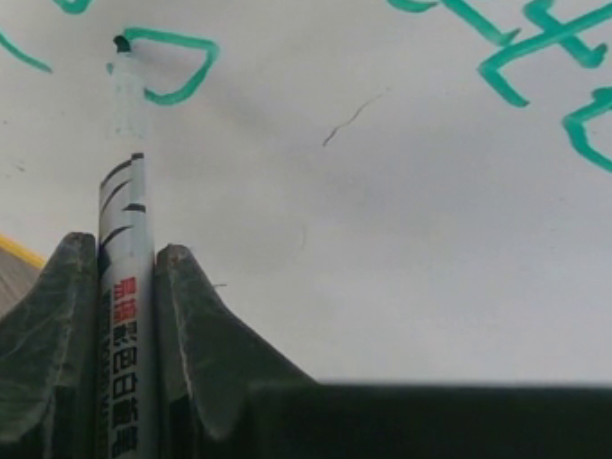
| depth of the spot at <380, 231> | 8.2 in |
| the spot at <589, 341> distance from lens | 8.9 in |
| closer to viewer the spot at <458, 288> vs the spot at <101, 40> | the spot at <101, 40> |
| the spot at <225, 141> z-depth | 7.5 in |
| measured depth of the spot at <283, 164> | 7.6 in |
